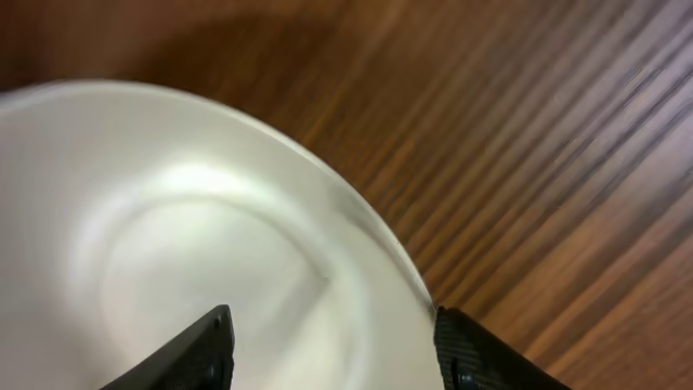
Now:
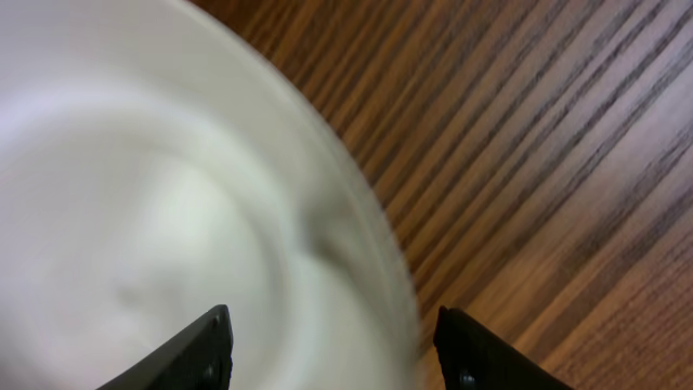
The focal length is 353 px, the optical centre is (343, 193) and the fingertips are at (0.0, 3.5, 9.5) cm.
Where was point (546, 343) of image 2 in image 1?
[564, 341]
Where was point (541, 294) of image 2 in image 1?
[562, 296]
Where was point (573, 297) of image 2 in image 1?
[592, 300]
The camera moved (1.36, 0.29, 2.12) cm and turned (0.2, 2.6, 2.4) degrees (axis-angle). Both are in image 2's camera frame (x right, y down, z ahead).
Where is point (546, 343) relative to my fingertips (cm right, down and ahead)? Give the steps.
Same point in image 1: (564, 341)
Lens distortion: small, but the parallax is too slight for a reliable depth
Estimated depth ≈ 12.7 cm
Right of the camera = (x - centre x) * depth / focal length = (546 - 343) * 12.7 / 353 = 7.3 cm
Down from the camera = (y - centre y) * depth / focal length = (343 - 193) * 12.7 / 353 = 5.4 cm
Offset = (right, down, depth) - fingertips = (7.3, 5.4, 12.7) - (0.0, 3.5, 9.5) = (7.3, 1.9, 3.2) cm
Between the fingers? no
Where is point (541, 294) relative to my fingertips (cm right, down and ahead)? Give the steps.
Same point in image 1: (562, 296)
Lens distortion: small
Without the rotation = (562, 296) rotated by (-0.2, -2.6, -2.4) degrees = (545, 286)
Parallax in y = 286 - 294 = -8 px, too small to triangulate
Estimated depth ≈ 12.3 cm
Right of the camera = (x - centre x) * depth / focal length = (541 - 343) * 12.3 / 353 = 6.9 cm
Down from the camera = (y - centre y) * depth / focal length = (294 - 193) * 12.3 / 353 = 3.5 cm
Offset = (right, down, depth) - fingertips = (6.9, 3.5, 12.3) - (0.0, 3.5, 9.5) = (6.9, 0.0, 2.8) cm
Between the fingers? no
